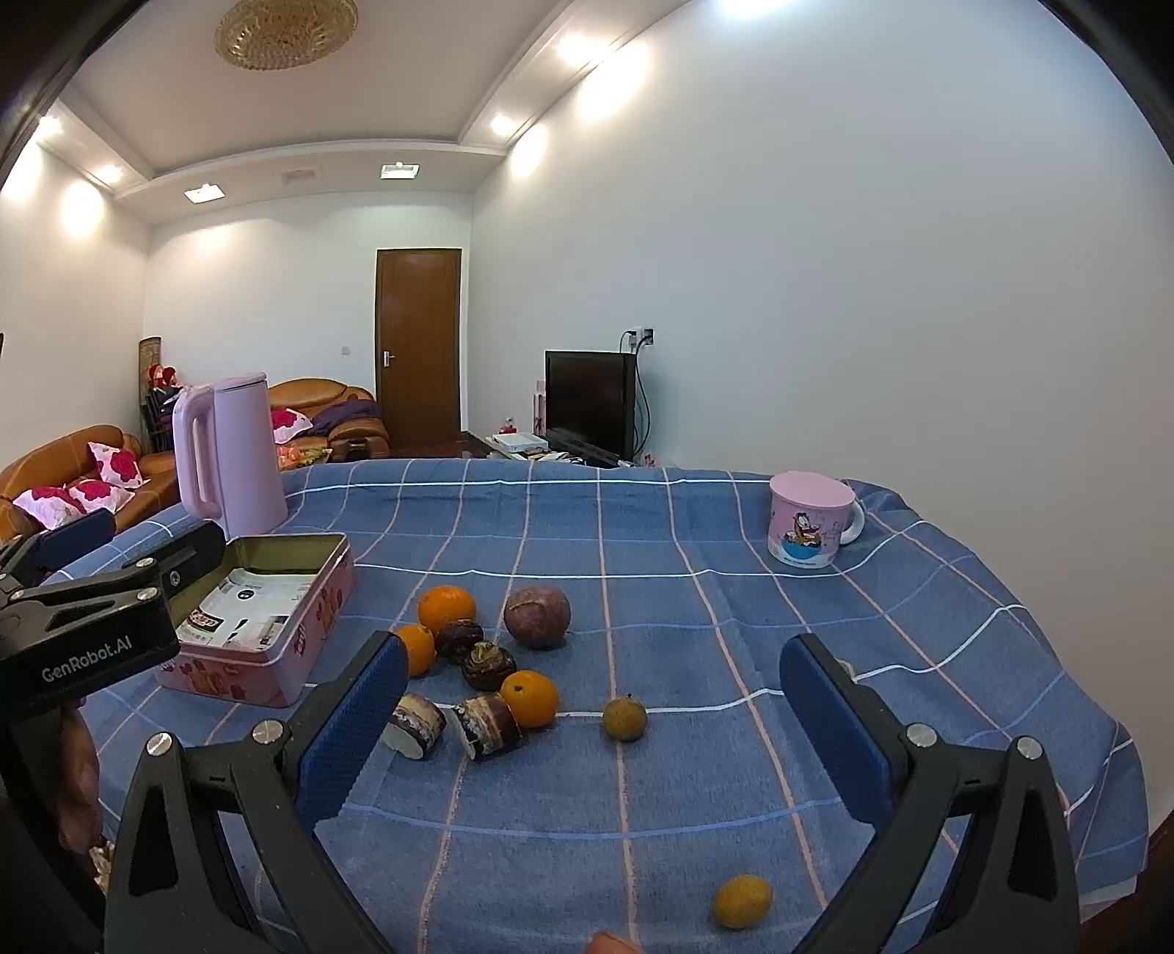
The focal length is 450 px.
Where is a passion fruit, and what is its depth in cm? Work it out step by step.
Position in the image: (538, 615)
Edge pixels: (502, 617), (571, 617)
Size in pixels = 571 - 502 = 69 px
Actual size ≈ 5.0 cm
Distance = focal length · actual size / size in pixels = 450 · 5.0 / 69 = 32.6 cm
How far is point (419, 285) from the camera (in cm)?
380.8
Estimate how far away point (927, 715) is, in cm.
21.8
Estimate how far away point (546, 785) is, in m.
0.21
